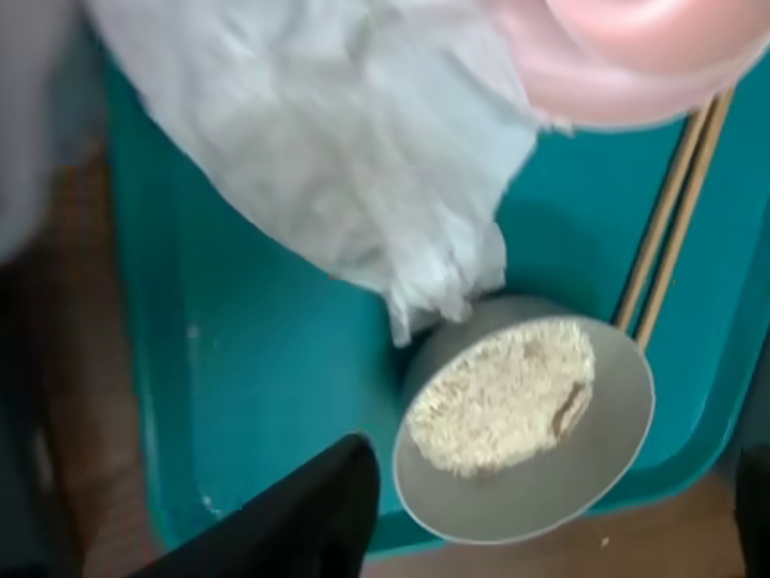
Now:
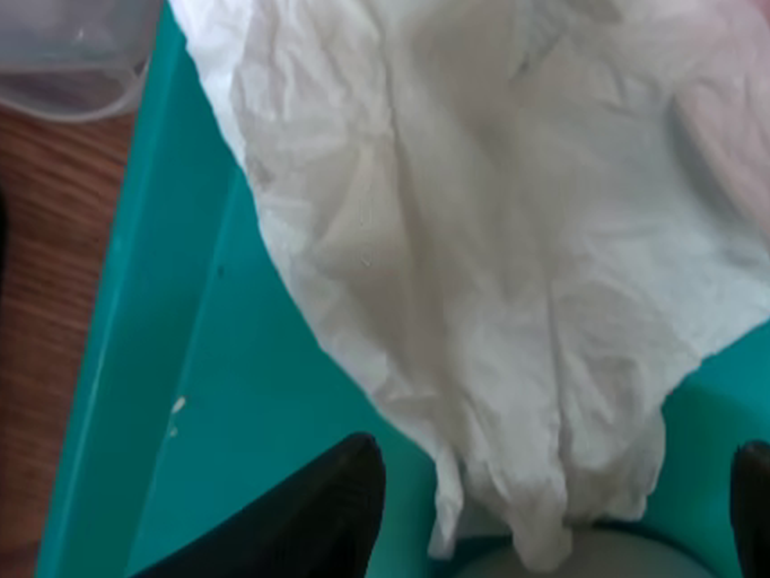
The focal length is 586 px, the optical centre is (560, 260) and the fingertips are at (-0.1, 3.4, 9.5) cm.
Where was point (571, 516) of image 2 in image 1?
[467, 295]
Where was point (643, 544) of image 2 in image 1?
[511, 299]
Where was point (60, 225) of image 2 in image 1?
[54, 239]
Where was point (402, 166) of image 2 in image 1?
[306, 125]
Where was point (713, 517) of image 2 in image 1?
[546, 271]
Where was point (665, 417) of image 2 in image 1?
[498, 222]
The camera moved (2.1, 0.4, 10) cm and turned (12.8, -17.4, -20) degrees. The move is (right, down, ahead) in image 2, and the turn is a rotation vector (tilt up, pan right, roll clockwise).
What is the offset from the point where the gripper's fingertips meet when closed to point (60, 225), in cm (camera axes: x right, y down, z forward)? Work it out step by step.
Match in image 1: (54, 239)
Lens distortion: small
Without the rotation = (54, 239) rotated by (-12.8, 17.4, 20) degrees = (316, 247)
Parallax in x = 316 - 60 = 256 px
Pixels from centre = 316 - 560 = -244 px
Depth = (focal length * move right - pixels from centre * move ahead) / parallax = (586 * 2.1 - (-244) * 10) / 256 = (1230.6 - (-2440)) / 256 = 3670.6 / 256 = 14.3 cm
Right of the camera: about -12.4 cm
Down from the camera: about -0.9 cm
From the fingertips = (right, down, depth) - fingertips = (-12.4, -0.9, 14.3) - (-0.1, 3.4, 9.5) = (-12.3, -4.3, 4.8) cm
Would closing now pinch that exact spot? no
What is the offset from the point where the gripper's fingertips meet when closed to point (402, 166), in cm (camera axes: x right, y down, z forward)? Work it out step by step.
Match in image 1: (306, 125)
Lens distortion: small
Without the rotation = (306, 125) rotated by (-12.8, 17.4, 20) degrees = (533, 220)
Parallax in x = 533 - 402 = 131 px
Pixels from centre = 533 - 560 = -27 px
Depth = (focal length * move right - pixels from centre * move ahead) / parallax = (586 * 2.1 - (-27) * 10) / 131 = (1230.6 - (-270)) / 131 = 1500.6 / 131 = 11.5 cm
Right of the camera = (x - centre x) * depth / focal length = (402 - 560) * 11.5 / 586 = -3.1 cm
Down from the camera = (y - centre y) * depth / focal length = (166 - 260) * 11.5 / 586 = -1.8 cm
From the fingertips = (right, down, depth) - fingertips = (-3.1, -1.8, 11.5) - (-0.1, 3.4, 9.5) = (-3.0, -5.2, 2.0) cm
Would closing now pinch that exact spot? no
